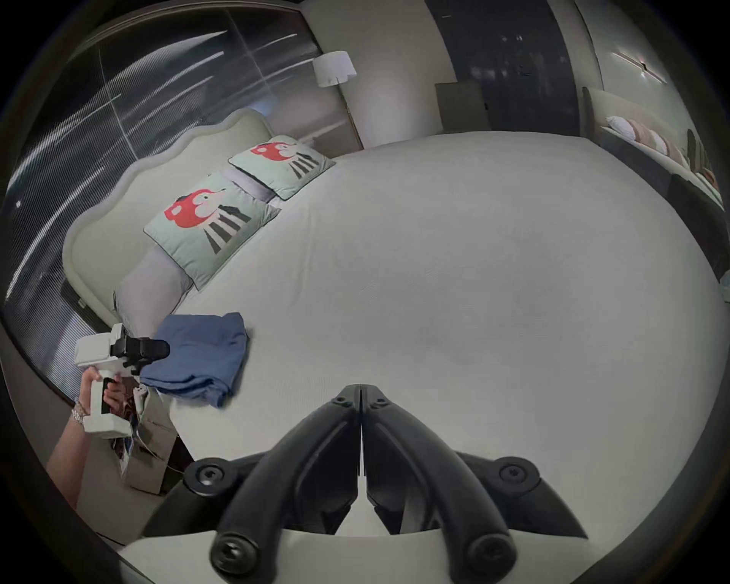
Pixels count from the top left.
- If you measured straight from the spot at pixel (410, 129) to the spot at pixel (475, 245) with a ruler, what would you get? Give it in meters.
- The distance is about 2.560 m.
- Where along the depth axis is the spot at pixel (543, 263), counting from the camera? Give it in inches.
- About 9.1 in.
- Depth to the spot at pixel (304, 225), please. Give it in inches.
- The depth is 22.1 in.
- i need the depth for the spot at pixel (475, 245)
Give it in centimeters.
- I'd estimate 29.8 cm.
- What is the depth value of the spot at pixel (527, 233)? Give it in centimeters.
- 27.3 cm, roughly.
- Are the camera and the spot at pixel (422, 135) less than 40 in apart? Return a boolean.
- False
